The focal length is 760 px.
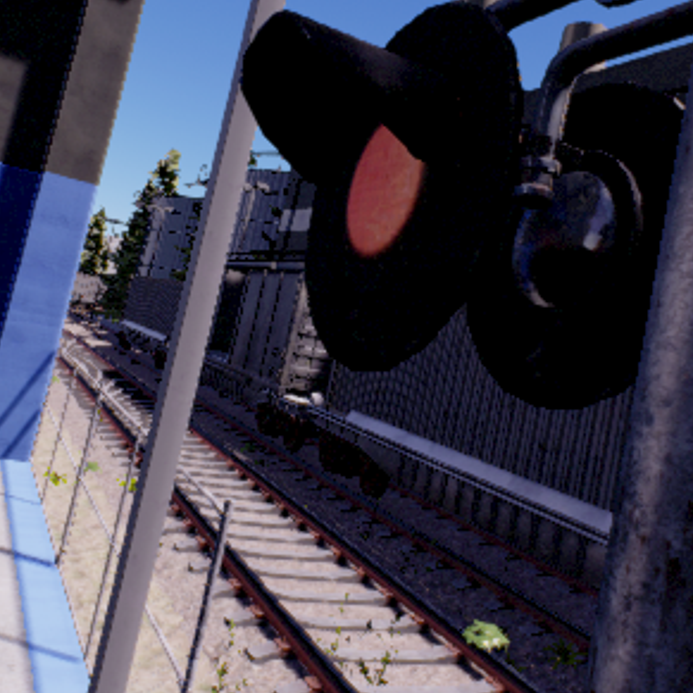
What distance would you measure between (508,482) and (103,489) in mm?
6667

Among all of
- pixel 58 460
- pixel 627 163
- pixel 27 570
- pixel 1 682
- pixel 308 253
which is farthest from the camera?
pixel 58 460

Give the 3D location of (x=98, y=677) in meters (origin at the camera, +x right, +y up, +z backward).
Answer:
(-1.44, -1.89, -4.65)

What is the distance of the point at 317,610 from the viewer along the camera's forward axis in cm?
953

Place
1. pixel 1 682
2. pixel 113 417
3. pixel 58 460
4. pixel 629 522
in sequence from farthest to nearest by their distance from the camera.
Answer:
1. pixel 113 417
2. pixel 58 460
3. pixel 1 682
4. pixel 629 522

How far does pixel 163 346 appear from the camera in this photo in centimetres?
3192

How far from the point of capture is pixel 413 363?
14901mm

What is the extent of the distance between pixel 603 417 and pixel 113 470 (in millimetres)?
8760

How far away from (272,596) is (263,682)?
1.34m

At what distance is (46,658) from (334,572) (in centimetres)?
463

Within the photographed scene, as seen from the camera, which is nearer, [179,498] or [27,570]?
[27,570]

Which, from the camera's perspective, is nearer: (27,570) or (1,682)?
(1,682)

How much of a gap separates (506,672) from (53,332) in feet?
30.6

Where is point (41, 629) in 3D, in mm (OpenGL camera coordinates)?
(-2879, -2622, -7502)

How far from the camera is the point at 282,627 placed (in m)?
8.34

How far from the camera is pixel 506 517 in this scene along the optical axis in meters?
11.8

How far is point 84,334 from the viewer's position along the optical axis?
48.8 m

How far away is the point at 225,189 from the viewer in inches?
182

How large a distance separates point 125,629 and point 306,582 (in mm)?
6022

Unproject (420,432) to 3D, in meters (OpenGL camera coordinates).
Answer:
(1.35, -1.50, -14.34)

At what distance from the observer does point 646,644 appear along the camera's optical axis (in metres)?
1.05

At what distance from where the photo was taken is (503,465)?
12157 mm

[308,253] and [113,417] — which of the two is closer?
[308,253]
